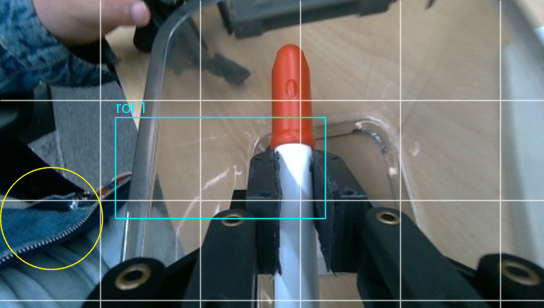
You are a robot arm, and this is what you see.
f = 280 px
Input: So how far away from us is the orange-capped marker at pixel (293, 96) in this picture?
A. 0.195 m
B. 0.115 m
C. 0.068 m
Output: B.
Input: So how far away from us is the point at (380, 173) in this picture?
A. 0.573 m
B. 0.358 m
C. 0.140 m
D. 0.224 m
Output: D.
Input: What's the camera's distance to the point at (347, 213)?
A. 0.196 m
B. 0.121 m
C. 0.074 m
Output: C.
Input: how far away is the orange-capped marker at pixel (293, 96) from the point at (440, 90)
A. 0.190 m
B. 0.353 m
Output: A.
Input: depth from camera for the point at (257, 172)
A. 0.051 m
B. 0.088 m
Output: B.
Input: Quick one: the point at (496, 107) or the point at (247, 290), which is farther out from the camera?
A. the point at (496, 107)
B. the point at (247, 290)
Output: A.
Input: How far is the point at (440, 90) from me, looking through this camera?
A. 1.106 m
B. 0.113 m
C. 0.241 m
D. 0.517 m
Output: C.
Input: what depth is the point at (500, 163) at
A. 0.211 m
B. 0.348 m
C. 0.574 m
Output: A.
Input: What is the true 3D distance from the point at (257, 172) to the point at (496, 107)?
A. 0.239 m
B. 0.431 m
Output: A.
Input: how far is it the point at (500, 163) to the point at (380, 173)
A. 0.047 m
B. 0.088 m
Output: B.
